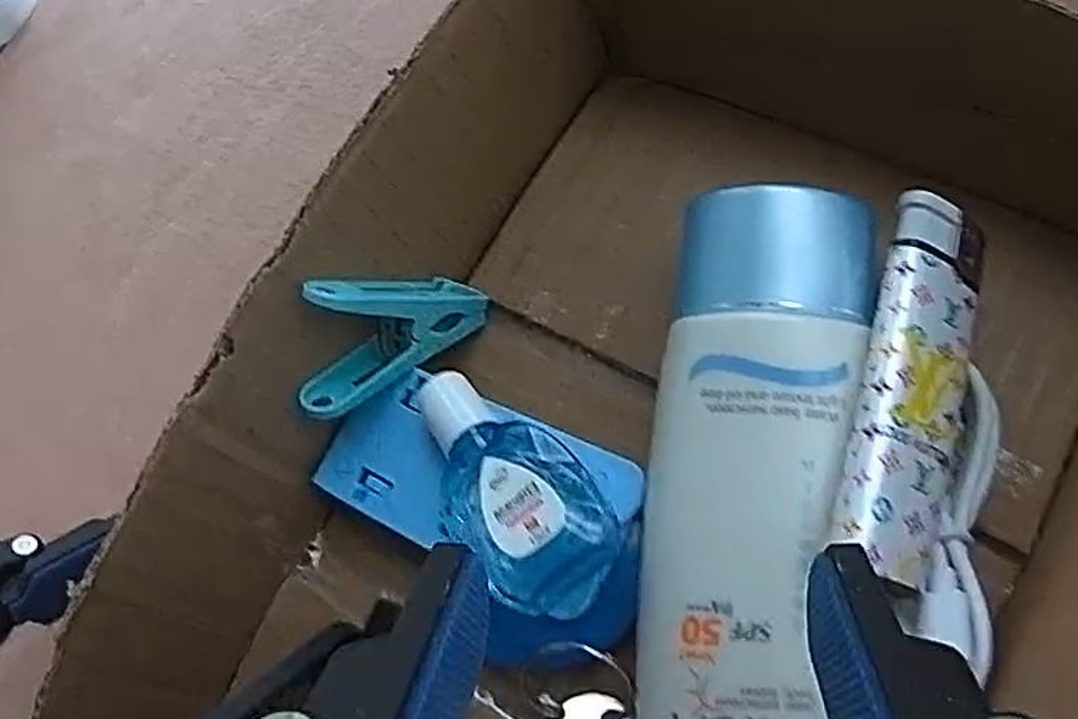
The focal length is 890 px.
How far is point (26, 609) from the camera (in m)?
0.170
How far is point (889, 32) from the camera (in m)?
0.184
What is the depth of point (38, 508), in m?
0.244
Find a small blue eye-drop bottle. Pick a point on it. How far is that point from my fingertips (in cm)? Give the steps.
Where the fingertips would meet: at (652, 584), depth ≈ 12.9 cm
Small blue eye-drop bottle: at (524, 505), depth ≈ 16.8 cm
Forward = object depth − fingertip depth = 16.8 − 12.9 = 3.9 cm
Right of the fingertips ≈ -2.4 cm
Down from the fingertips ≈ -0.5 cm
Straight-line distance = √(forward² + right² + down²) = √(3.9² + (-2.4)² + (-0.5)²) = 4.6 cm
